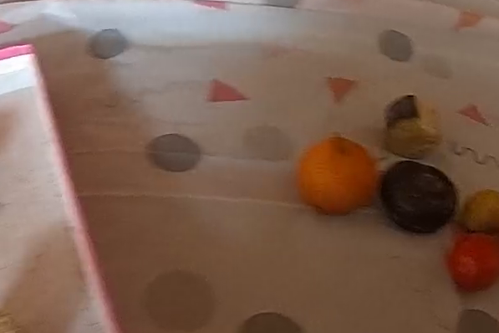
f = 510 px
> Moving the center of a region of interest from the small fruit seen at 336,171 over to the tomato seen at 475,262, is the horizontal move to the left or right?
right
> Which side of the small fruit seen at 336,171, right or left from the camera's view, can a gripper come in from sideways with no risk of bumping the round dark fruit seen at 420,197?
left
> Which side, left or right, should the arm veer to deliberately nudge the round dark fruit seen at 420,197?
right
